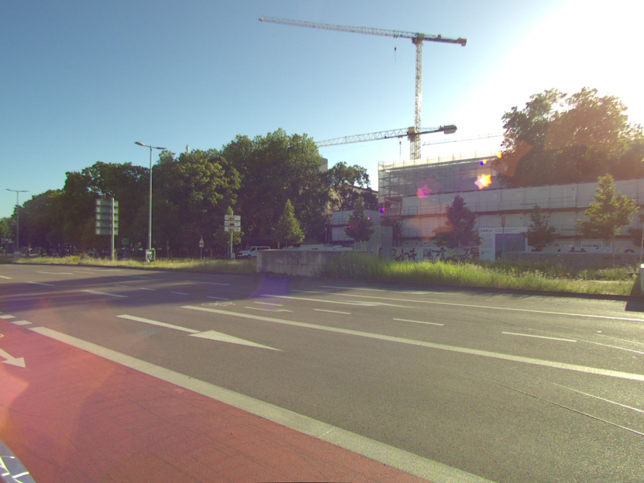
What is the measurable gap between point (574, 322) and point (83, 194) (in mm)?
88335

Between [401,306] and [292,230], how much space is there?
103 feet

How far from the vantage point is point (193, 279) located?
1793cm

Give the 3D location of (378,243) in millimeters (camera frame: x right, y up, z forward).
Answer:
(6200, -189, 45056)

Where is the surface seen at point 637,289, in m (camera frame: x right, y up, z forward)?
(7.98, -1.19, 10.50)

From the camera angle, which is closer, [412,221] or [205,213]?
[412,221]

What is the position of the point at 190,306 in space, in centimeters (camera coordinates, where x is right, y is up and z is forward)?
(-329, -159, 993)

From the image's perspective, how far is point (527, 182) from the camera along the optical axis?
5366cm

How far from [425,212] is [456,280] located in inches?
1619

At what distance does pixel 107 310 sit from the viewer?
9434 mm

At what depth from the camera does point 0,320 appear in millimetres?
8041

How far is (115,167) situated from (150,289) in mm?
68618

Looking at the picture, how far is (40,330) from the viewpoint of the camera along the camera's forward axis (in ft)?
23.0

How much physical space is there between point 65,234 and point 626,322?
86.3 metres

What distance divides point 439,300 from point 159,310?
691 cm

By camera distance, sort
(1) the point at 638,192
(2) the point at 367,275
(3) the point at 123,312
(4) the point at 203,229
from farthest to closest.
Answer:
(4) the point at 203,229 > (1) the point at 638,192 > (2) the point at 367,275 > (3) the point at 123,312

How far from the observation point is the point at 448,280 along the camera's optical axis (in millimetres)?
13280

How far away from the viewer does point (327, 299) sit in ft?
34.7

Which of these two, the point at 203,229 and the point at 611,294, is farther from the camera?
the point at 203,229

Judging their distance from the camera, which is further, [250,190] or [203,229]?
[250,190]

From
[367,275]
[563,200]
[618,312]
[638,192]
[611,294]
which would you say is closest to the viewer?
[618,312]

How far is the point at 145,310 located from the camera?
30.9ft

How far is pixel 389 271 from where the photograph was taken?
1467 centimetres
